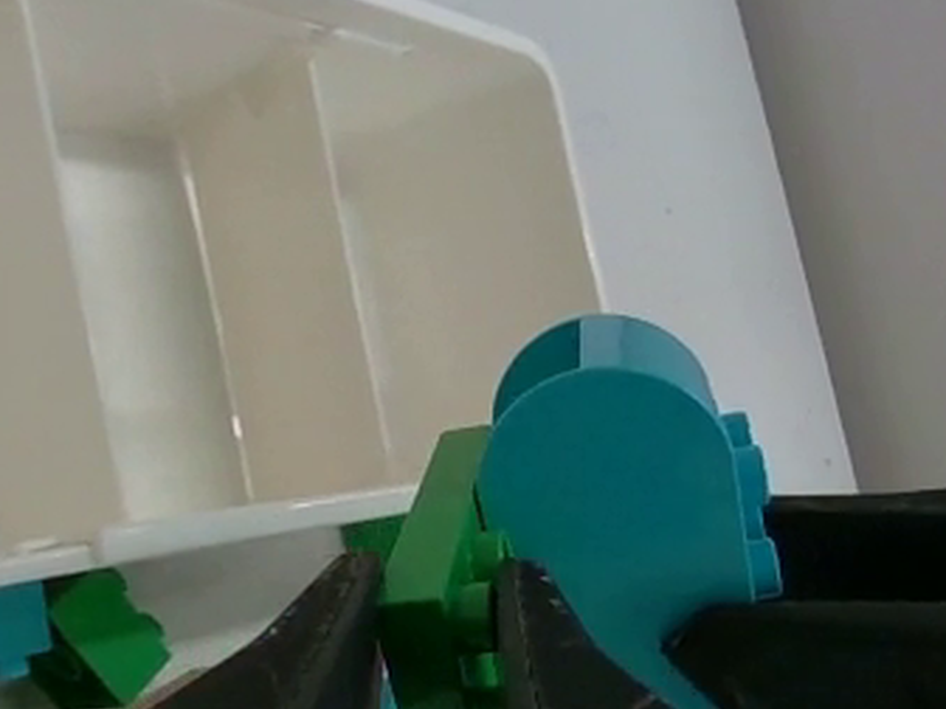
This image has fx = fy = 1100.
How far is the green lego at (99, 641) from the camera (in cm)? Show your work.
Actual size ≈ 2.8 cm
Edges: (52, 641), (164, 641)
Size in the image = 164 - 52 = 112 px
Depth = focal length × actual size / size in the image = 1100 × 2.8 / 112 = 27.5 cm
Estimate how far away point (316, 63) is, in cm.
32.2
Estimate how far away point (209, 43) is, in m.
0.297
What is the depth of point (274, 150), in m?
0.322
